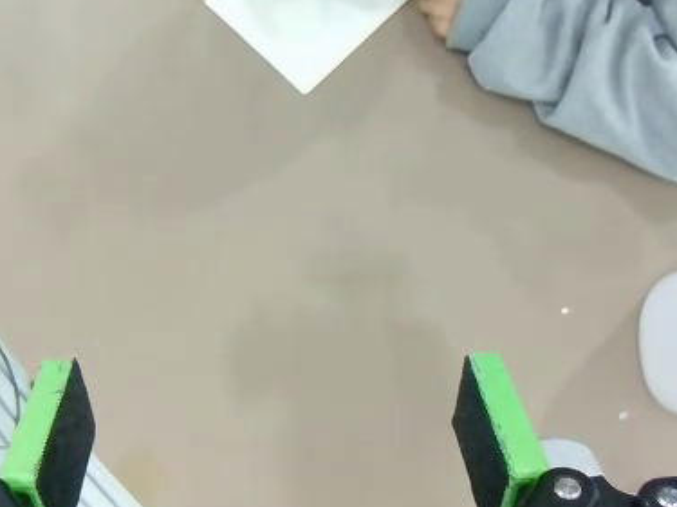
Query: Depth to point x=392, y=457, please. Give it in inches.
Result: around 21.1 inches
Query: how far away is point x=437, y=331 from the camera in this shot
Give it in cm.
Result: around 54.6 centimetres
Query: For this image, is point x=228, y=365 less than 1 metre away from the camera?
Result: yes
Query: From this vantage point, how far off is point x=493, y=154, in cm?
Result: around 56.0 centimetres
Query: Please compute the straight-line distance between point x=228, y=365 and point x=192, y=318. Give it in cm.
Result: around 5.1 centimetres
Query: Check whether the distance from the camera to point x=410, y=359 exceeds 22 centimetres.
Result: yes
